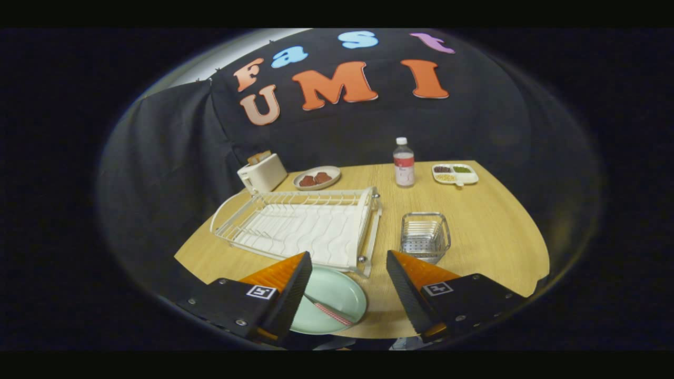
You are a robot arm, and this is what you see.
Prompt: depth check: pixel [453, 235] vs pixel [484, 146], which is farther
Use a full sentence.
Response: Of pixel [453, 235] and pixel [484, 146], the one sitting further away is pixel [484, 146].

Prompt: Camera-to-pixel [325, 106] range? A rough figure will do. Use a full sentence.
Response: Pixel [325, 106] is at a depth of 27 inches.

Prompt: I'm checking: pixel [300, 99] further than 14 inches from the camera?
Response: Yep

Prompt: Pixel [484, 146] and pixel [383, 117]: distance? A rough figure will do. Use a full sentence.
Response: Taking depth into account, pixel [484, 146] and pixel [383, 117] are 20 inches apart.

